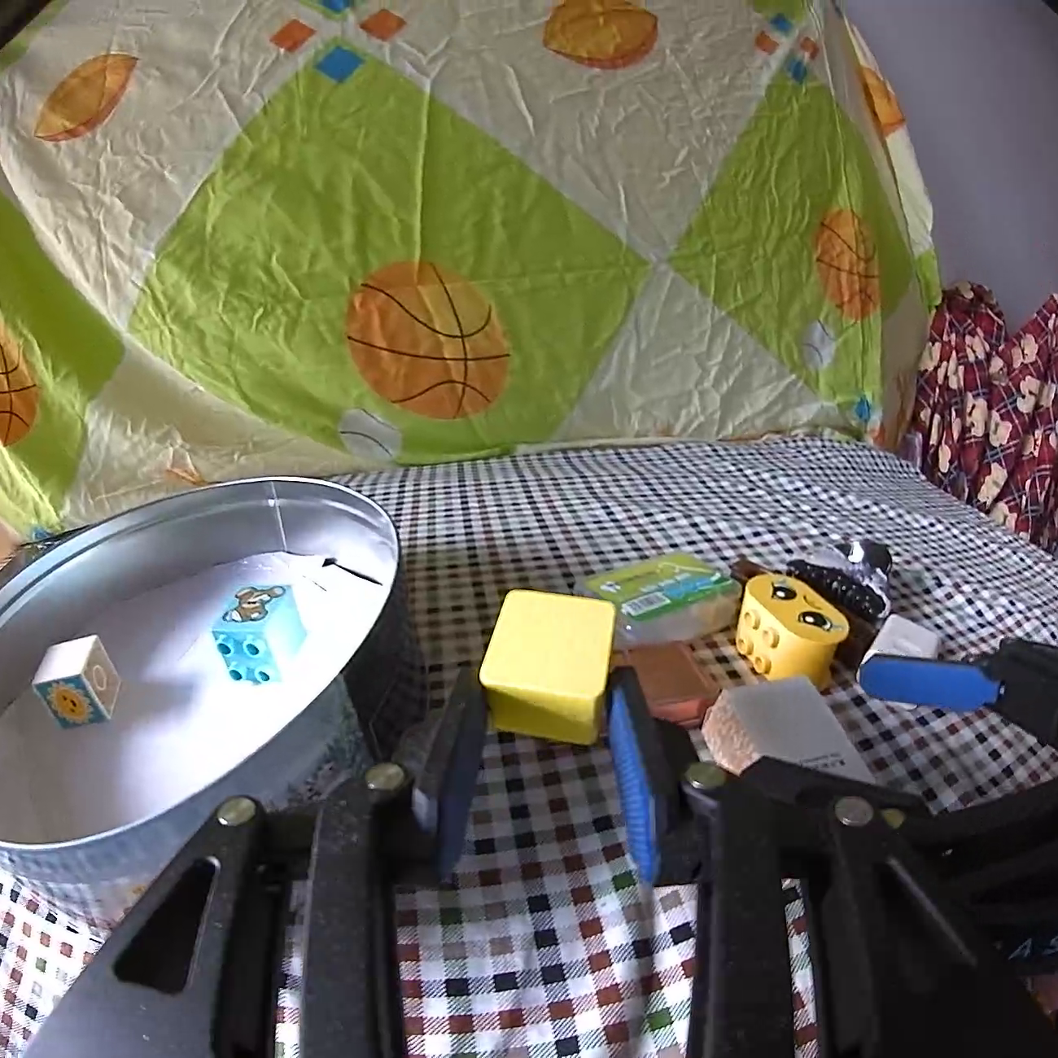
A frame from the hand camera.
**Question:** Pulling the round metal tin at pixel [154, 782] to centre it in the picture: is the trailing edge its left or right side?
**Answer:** Left

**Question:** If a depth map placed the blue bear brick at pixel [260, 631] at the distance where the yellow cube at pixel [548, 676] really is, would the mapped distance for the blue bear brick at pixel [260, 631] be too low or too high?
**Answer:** Too low

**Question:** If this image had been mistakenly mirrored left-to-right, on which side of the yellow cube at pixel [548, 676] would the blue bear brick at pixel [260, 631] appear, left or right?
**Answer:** Right

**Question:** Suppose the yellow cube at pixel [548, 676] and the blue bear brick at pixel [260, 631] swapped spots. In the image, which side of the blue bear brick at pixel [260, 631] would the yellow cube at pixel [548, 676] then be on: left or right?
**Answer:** Left

